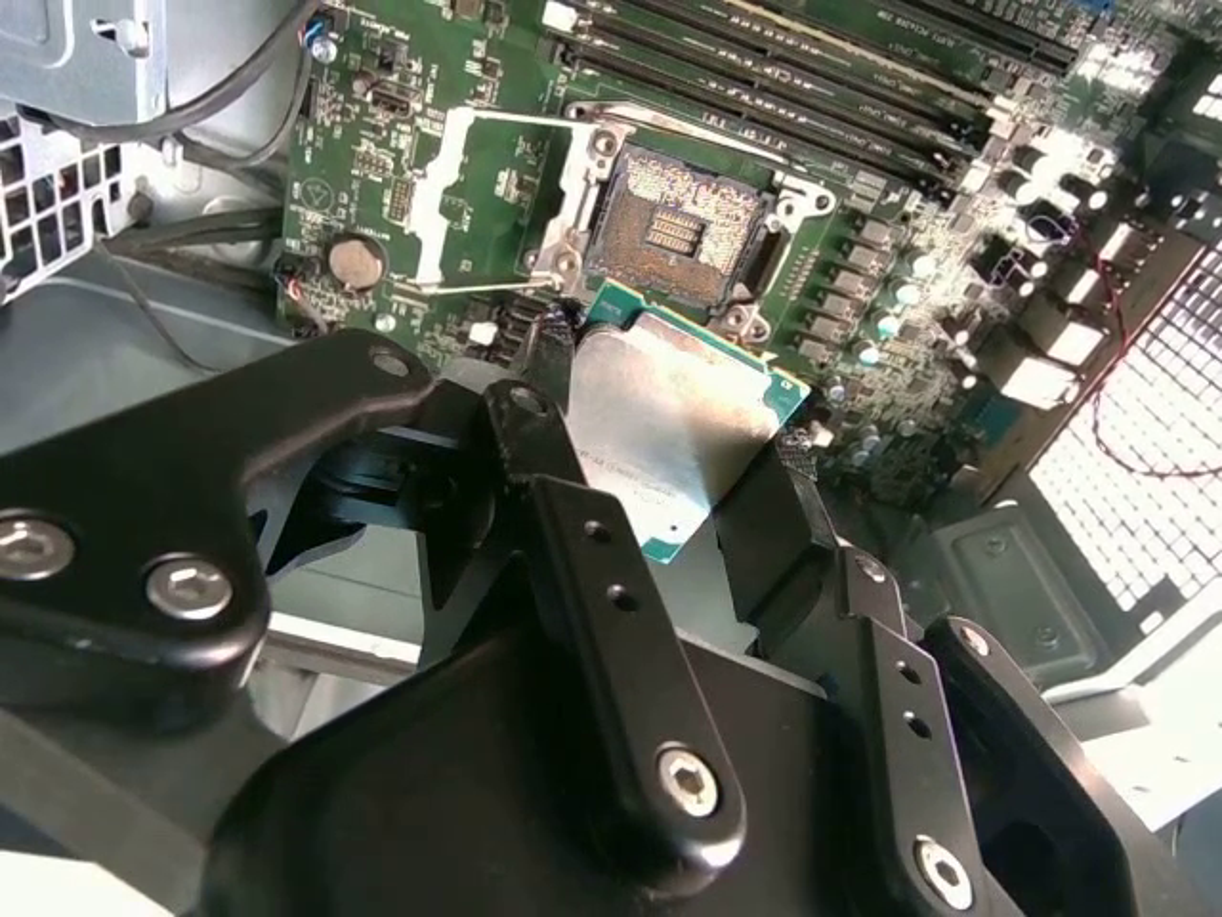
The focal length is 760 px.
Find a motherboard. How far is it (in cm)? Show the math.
Position in the image: (905, 199)
Opposite edges: (287, 254), (1156, 254)
Size in the image = 1156 - 287 = 869 px
Physical size ~ 32.5 cm
Depth = focal length * physical size / size in the image = 760 * 32.5 / 869 = 28.4 cm
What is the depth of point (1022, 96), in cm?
25.4
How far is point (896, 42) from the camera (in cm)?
24.6
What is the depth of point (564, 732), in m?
0.07
